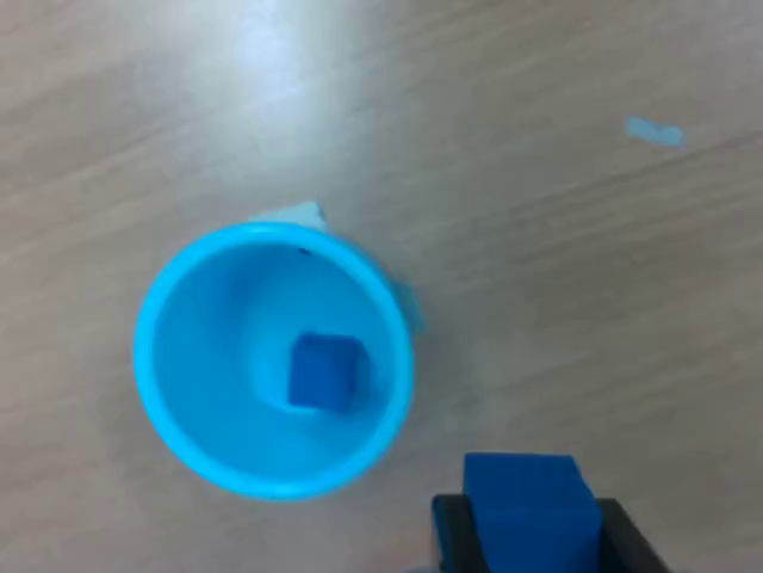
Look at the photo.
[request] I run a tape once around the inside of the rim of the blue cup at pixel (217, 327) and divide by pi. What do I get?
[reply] About 9 cm
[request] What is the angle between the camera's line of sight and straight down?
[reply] About 10 degrees
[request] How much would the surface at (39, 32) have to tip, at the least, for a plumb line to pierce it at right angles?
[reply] About 0 degrees
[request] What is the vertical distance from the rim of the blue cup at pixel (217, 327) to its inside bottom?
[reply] About 7 cm
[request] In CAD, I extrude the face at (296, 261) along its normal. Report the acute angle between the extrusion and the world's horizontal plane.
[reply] About 85 degrees
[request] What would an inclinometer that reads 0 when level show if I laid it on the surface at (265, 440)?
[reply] About 88 degrees
